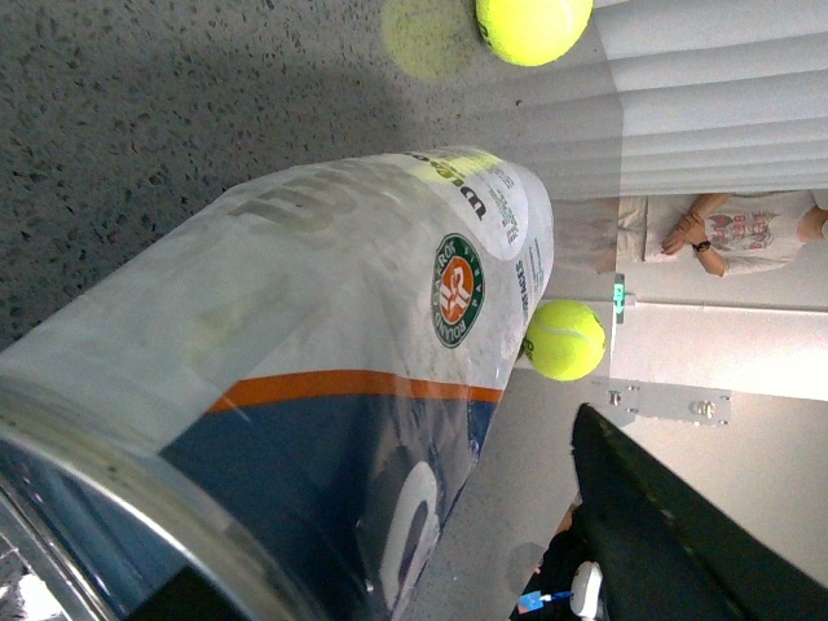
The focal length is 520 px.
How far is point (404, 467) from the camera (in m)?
0.089
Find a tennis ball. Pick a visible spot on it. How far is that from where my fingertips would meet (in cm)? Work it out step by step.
Where the fingertips would meet: at (458, 427), depth: about 10.2 cm
Tennis ball: at (531, 32), depth: about 28.4 cm
Ahead = object depth - fingertip depth = 28.4 - 10.2 = 18.2 cm
Right of the fingertips: about 5.6 cm
Down from the fingertips: about -17.9 cm
Straight-line distance = sqrt(ahead^2 + right^2 + down^2) = sqrt(18.2^2 + 5.6^2 + (-17.9)^2) = 26.1 cm
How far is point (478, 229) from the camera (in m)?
0.143
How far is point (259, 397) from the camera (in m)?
0.069
